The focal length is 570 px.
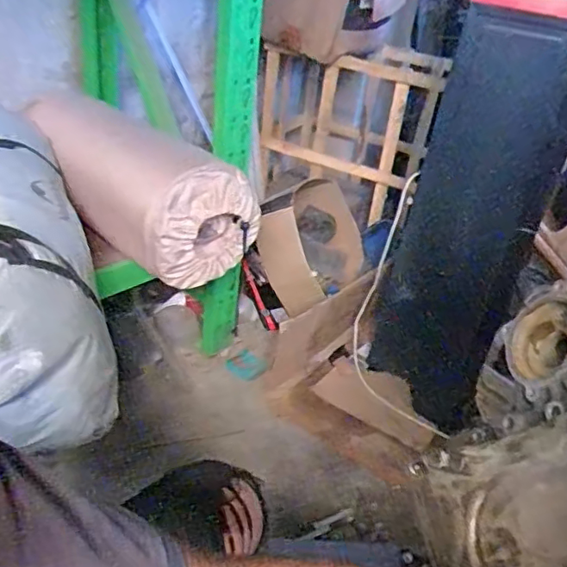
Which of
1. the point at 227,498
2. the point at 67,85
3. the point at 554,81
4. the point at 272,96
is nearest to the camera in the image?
the point at 227,498

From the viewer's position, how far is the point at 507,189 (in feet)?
4.247

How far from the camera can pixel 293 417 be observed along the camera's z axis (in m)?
1.365

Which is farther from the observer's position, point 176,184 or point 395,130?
point 395,130

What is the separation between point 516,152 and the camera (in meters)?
1.248

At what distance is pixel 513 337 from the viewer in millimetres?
498

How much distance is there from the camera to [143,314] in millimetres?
1477

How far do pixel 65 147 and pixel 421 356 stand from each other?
3.221ft

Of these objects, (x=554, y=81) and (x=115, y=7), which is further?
(x=115, y=7)

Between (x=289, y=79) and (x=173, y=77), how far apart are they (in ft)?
1.239

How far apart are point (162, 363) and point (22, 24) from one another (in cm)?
83.6

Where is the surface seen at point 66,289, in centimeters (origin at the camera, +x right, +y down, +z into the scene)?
(-29.9, 0.9, 79.1)

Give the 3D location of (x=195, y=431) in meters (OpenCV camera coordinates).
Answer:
(-0.204, 0.342, 1.327)

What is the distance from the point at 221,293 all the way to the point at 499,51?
78.2cm

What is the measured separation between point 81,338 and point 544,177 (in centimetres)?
101.4

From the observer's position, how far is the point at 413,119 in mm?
1692

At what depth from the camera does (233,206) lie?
1.069 metres

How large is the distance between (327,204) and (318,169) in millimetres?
313

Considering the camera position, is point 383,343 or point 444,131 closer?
point 444,131

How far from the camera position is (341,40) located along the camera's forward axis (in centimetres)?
151.7

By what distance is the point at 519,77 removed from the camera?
1144 mm

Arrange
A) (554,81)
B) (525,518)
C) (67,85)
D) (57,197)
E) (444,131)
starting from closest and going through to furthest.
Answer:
(525,518), (57,197), (554,81), (444,131), (67,85)

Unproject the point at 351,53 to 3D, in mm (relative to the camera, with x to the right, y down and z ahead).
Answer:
(185, -629, 1570)
